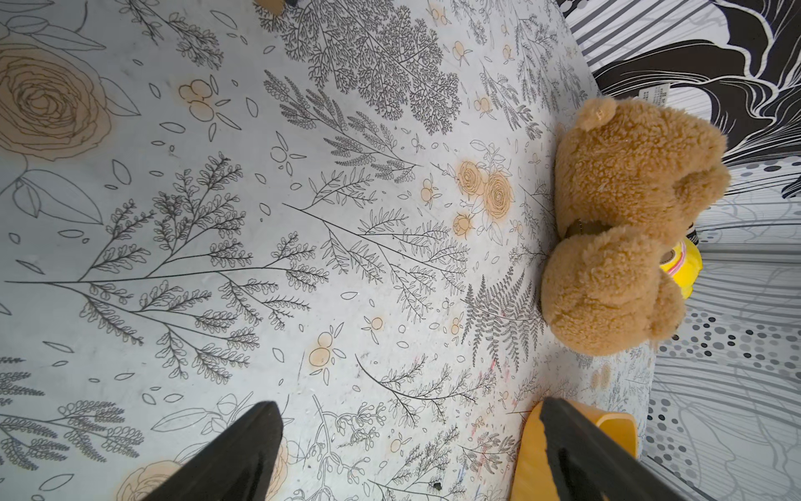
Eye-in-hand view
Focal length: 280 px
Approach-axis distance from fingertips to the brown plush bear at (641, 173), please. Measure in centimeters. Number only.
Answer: 19.5
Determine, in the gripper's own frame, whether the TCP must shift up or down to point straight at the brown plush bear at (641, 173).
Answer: up
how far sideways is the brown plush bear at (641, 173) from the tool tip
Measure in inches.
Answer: right 8.4
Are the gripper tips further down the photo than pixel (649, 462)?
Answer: no
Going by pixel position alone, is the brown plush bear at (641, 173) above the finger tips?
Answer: yes
